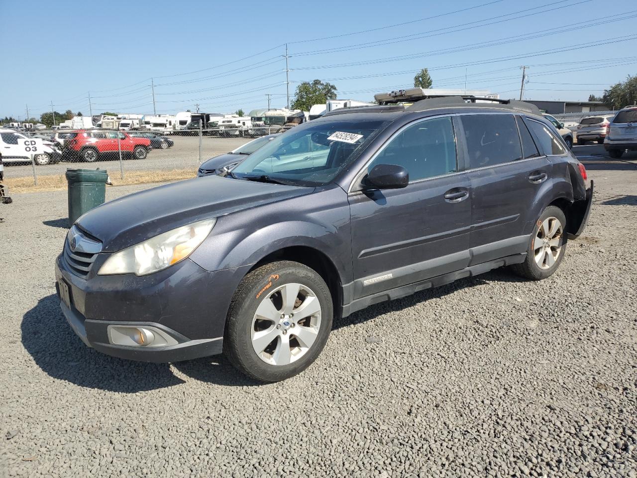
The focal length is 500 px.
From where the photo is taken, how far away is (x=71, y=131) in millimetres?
19500

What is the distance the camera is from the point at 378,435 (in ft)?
8.82

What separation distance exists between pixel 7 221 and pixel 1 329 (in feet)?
18.8

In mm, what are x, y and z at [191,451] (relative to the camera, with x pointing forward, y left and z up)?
(2602, 664, -1115)

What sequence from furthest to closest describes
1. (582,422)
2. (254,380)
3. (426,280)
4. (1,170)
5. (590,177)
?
1. (590,177)
2. (1,170)
3. (426,280)
4. (254,380)
5. (582,422)

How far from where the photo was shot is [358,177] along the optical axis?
3.58m

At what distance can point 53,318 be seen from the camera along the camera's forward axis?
4.30m

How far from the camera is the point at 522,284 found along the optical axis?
4996mm

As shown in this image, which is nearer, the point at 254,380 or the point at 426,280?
the point at 254,380

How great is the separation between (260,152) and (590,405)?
3370mm

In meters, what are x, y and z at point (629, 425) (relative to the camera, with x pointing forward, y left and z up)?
(2.70, -1.69, -1.02)

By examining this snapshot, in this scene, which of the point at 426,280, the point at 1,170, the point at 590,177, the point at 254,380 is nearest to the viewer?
the point at 254,380

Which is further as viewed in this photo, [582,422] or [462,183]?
[462,183]

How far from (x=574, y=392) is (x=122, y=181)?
15091 mm

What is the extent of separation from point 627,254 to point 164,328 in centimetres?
546

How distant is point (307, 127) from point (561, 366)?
286cm

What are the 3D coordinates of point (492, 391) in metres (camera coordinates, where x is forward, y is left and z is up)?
(3.09, -1.08, -0.94)

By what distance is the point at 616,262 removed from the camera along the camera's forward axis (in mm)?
5586

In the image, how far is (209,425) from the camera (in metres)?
2.82

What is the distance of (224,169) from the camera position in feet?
18.0

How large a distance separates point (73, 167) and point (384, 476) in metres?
22.8

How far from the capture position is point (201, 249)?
2896 mm

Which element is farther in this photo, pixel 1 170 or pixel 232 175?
pixel 1 170
